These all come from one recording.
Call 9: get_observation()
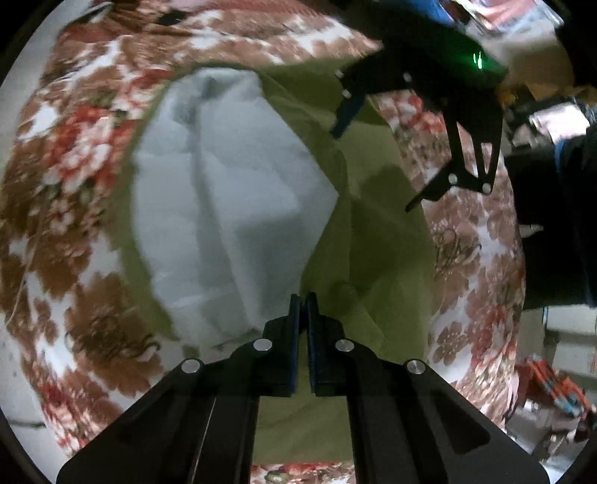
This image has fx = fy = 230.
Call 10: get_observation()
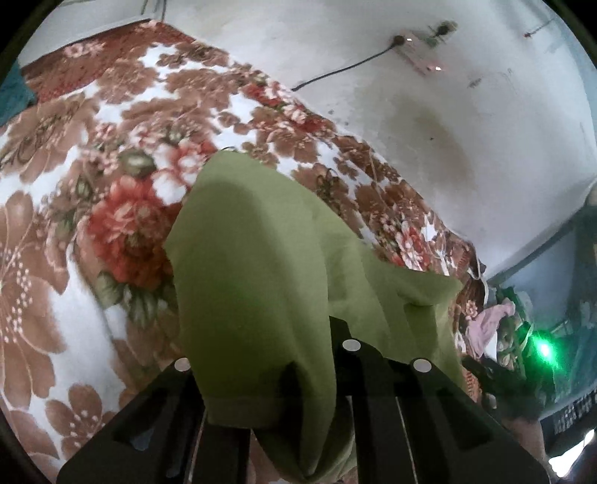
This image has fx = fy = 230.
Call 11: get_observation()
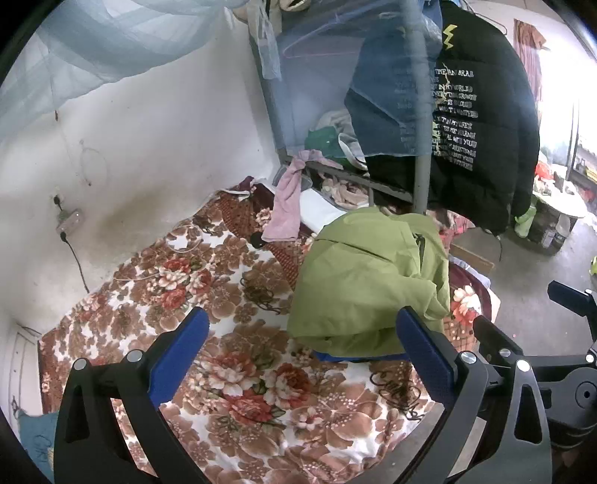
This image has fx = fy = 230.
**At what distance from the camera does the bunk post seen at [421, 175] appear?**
About 59.1 cm

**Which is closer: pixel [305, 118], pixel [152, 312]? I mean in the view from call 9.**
Pixel [152, 312]

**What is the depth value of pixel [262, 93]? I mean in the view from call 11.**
About 103.0 cm

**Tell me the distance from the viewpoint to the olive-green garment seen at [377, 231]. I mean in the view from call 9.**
About 22.9 cm

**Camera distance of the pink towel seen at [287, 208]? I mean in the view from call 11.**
About 103.4 cm

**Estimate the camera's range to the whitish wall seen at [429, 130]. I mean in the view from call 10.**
About 63.4 cm

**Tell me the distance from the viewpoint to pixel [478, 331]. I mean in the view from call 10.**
About 75.6 cm

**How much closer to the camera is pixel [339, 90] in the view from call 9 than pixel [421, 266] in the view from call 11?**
18.0 cm

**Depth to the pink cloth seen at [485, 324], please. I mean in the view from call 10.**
About 77.1 cm

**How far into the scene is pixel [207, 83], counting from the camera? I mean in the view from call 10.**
About 43.6 cm

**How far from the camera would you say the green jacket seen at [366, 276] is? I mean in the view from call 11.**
About 41.3 cm

